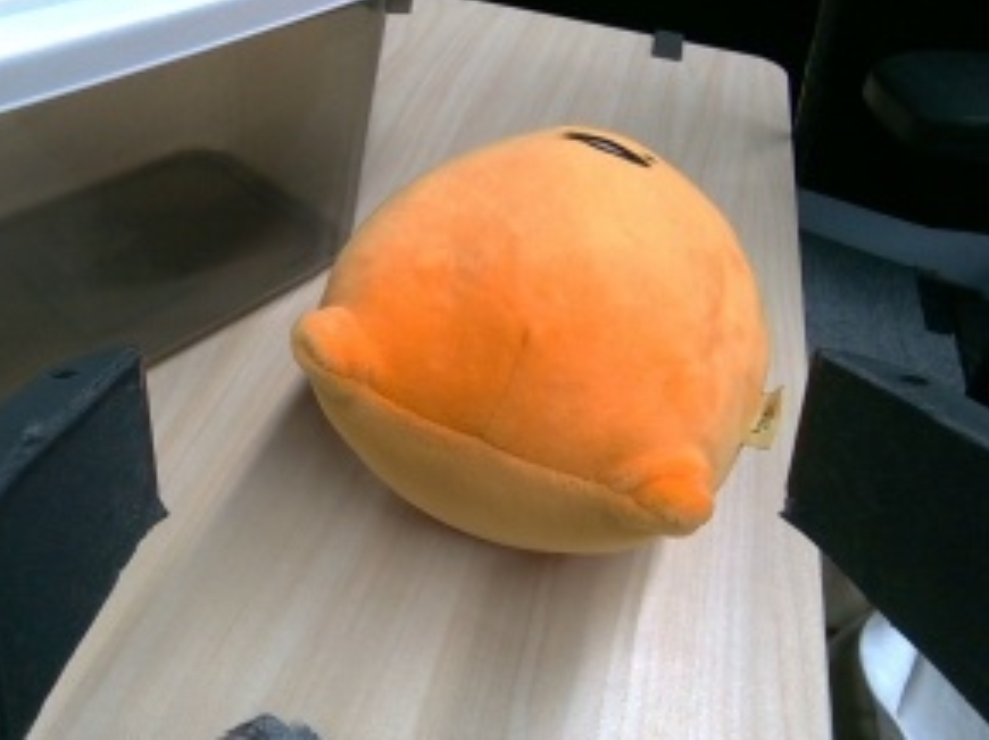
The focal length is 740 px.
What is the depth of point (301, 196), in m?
0.284
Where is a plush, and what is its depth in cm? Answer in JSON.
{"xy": [554, 332], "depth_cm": 17.3}
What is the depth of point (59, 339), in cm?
24.1
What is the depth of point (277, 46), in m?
0.233
